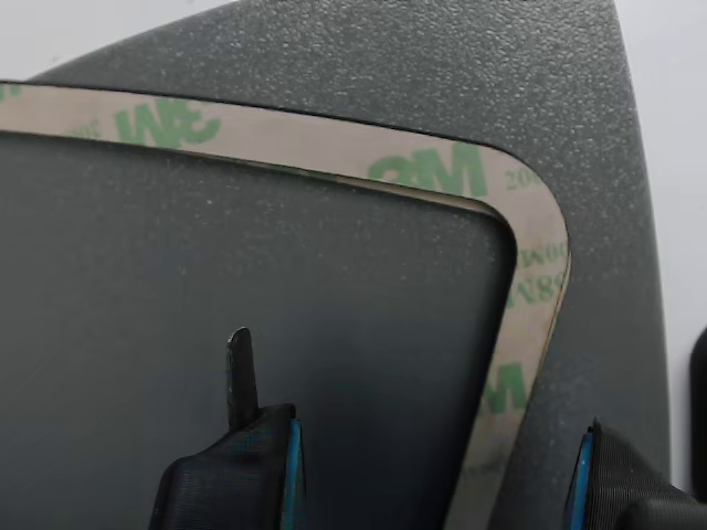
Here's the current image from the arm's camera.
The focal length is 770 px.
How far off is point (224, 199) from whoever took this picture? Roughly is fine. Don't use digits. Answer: One hundred sixty-four millimetres
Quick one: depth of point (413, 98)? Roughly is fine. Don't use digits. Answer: One hundred fifty-four millimetres
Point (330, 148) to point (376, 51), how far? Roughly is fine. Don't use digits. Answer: Twenty-four millimetres
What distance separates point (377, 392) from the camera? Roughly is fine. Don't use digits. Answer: One hundred seventy-six millimetres
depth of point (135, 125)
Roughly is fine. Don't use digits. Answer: One hundred forty-seven millimetres
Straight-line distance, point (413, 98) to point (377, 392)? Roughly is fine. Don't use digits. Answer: Sixty-eight millimetres
